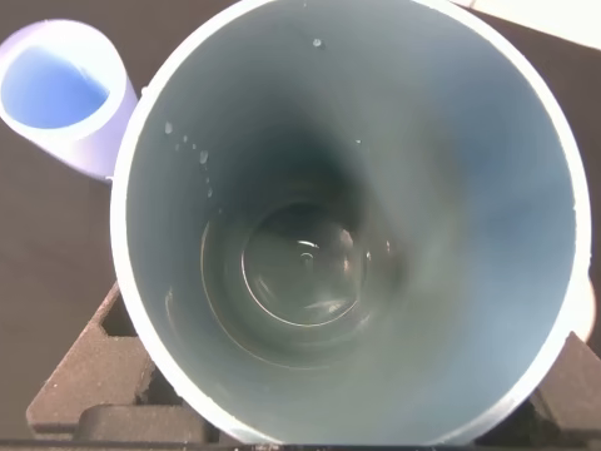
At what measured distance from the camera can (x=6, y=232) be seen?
315 mm

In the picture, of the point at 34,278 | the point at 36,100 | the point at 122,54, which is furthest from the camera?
the point at 122,54

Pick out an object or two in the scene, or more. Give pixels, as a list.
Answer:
- little water (302, 269)

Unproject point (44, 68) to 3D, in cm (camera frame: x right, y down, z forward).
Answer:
(-16.4, -10.0, 25.3)

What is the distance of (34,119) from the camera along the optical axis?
0.834 feet

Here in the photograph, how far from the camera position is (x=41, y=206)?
32.3 centimetres

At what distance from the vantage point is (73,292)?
0.305 m

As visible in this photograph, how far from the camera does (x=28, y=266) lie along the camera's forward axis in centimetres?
30.8

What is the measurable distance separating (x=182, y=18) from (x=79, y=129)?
0.209 metres

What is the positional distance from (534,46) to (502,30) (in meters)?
0.034

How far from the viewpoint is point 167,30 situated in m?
0.381

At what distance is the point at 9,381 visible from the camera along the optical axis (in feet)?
0.929

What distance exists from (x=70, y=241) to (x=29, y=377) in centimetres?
10.4

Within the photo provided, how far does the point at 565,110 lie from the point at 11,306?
20.03 inches

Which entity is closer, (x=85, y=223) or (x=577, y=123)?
(x=85, y=223)

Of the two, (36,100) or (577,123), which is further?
(577,123)

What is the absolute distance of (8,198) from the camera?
0.324m

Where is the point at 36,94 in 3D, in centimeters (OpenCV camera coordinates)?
(-17.1, -8.5, 25.7)
